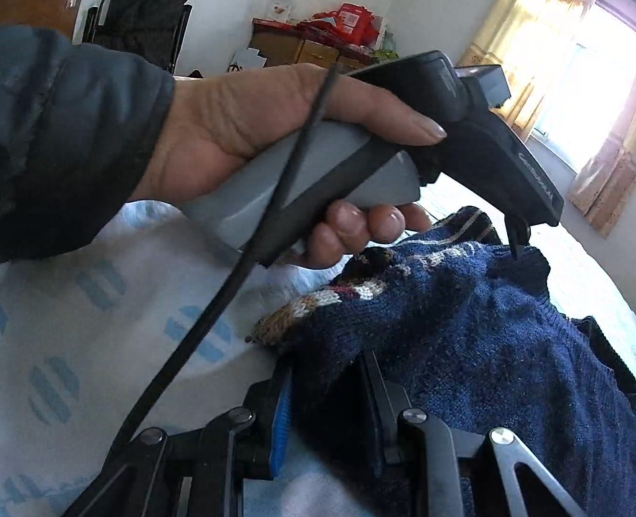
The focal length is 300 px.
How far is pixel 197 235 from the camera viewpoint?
15.5 centimetres

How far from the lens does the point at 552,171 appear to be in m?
1.393

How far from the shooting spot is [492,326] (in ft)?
0.479

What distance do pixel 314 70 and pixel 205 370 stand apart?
0.410 ft

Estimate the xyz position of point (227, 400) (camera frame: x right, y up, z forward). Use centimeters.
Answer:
(-3.4, -5.2, 9.6)

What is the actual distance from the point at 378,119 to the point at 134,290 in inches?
4.99

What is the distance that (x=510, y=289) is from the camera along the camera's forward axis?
0.625 ft

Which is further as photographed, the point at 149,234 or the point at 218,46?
the point at 218,46

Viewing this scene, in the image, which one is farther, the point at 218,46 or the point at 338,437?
the point at 218,46

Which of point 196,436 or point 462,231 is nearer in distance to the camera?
point 196,436

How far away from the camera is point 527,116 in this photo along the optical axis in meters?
1.381

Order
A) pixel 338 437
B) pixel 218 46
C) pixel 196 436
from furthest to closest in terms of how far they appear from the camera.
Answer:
1. pixel 218 46
2. pixel 338 437
3. pixel 196 436

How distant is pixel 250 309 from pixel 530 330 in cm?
17.4

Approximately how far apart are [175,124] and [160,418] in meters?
0.107

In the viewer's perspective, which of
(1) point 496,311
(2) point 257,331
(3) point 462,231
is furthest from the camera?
(3) point 462,231

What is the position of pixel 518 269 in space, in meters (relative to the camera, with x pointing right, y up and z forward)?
(0.169, -0.006, 0.208)

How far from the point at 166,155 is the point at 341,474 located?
0.436 ft

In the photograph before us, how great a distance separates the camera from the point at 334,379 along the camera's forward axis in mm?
99

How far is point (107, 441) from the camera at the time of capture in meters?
0.065

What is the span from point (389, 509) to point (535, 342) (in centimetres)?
13.6

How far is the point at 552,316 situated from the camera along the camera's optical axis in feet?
0.599

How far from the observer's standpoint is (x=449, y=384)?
0.113m

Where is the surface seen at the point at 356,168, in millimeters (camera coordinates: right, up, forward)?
(16, 38, 119)
